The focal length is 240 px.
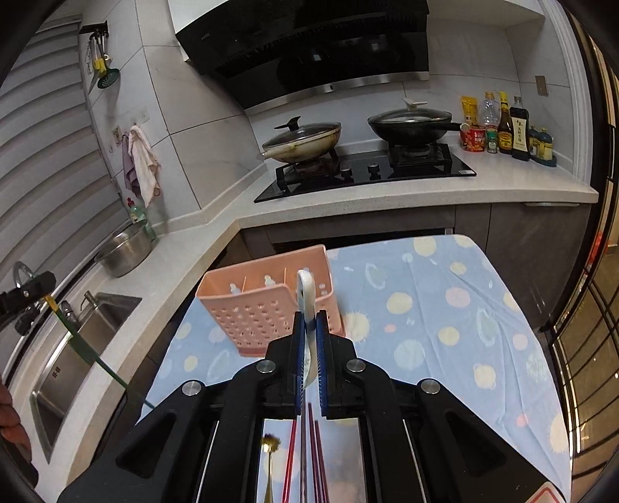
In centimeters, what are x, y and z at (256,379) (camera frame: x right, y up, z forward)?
(-1.7, -3.7, 6.7)

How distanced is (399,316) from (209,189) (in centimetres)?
78.8

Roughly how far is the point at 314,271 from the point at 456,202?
1.538 ft

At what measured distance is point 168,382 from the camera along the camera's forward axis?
0.35m

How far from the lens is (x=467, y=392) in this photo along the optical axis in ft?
0.74

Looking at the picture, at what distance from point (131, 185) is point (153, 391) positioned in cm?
76.1

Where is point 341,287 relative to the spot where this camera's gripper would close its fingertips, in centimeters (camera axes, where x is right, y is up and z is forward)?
(5.6, -1.6, 32.6)

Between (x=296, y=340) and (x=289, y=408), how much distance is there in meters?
0.03

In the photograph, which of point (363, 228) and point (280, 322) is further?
point (363, 228)

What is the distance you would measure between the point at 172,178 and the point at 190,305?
485mm

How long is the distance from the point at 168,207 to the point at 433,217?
929 millimetres

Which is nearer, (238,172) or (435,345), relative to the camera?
(435,345)

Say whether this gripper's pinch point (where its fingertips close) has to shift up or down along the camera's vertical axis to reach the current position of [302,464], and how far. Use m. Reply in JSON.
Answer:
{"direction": "down", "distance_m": 0.211}

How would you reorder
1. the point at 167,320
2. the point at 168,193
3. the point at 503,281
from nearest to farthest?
1. the point at 167,320
2. the point at 503,281
3. the point at 168,193

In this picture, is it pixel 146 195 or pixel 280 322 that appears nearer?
pixel 280 322

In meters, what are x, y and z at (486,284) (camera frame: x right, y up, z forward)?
(0.319, -0.045, 0.351)

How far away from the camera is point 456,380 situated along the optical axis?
24.7cm

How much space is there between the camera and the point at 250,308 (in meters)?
0.30

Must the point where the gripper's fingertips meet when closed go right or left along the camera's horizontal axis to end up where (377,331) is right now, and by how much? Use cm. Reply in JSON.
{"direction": "right", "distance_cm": 10.3}

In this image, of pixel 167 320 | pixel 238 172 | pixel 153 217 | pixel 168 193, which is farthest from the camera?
pixel 238 172

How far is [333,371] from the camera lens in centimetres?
7.1

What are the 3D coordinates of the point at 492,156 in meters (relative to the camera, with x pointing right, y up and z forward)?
(0.738, 0.422, 0.697)

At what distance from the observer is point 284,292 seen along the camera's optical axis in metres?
0.28

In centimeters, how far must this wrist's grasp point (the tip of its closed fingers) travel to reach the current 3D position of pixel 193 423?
8.9

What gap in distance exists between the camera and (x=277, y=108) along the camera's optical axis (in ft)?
3.33

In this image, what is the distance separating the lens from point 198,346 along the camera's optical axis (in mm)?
412

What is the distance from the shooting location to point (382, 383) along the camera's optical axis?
0.207 feet
